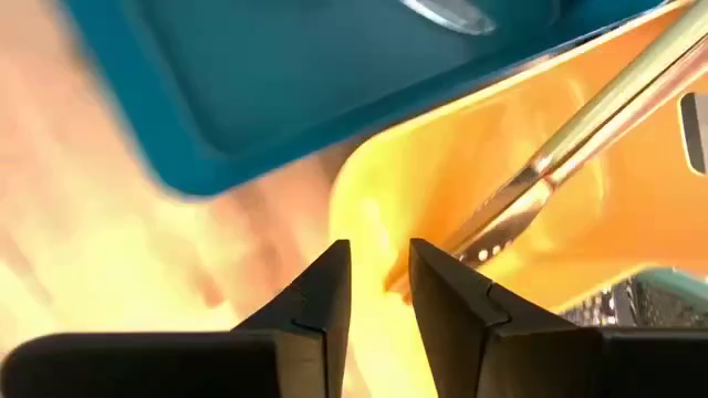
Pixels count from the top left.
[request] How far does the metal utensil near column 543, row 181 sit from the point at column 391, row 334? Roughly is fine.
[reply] about 5 inches
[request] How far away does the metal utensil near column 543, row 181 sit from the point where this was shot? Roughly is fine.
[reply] about 7 inches
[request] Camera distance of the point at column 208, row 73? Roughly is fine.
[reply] about 8 inches
